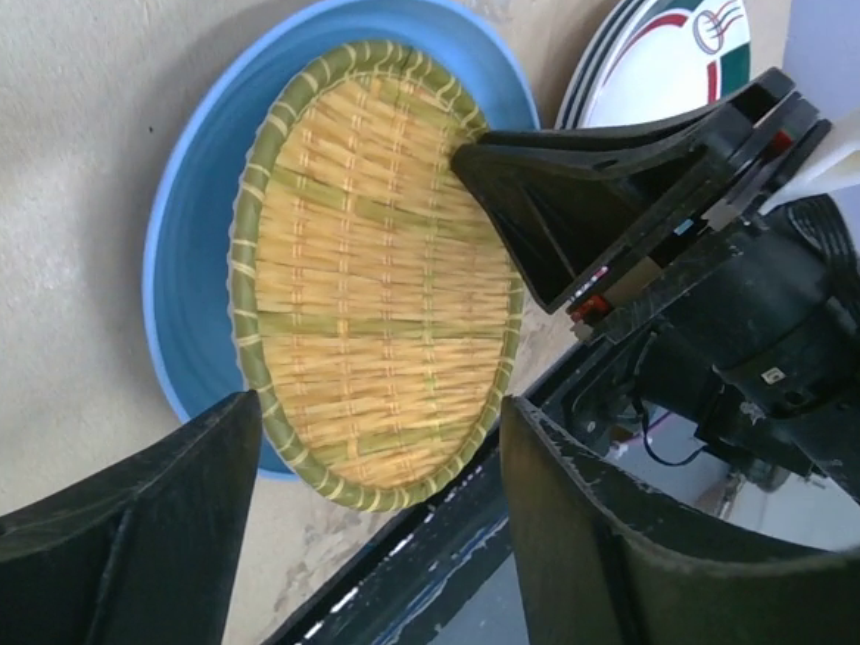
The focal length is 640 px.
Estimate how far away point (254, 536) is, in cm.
30.0
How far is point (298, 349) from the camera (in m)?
0.234
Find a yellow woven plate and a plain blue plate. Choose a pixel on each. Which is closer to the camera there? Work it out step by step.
Yellow woven plate: pixel (373, 282), depth ≈ 26.2 cm
Plain blue plate: pixel (413, 16), depth ≈ 23.0 cm
Comparison: 23.0 < 26.2
Closer: plain blue plate
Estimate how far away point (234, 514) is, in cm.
12.3
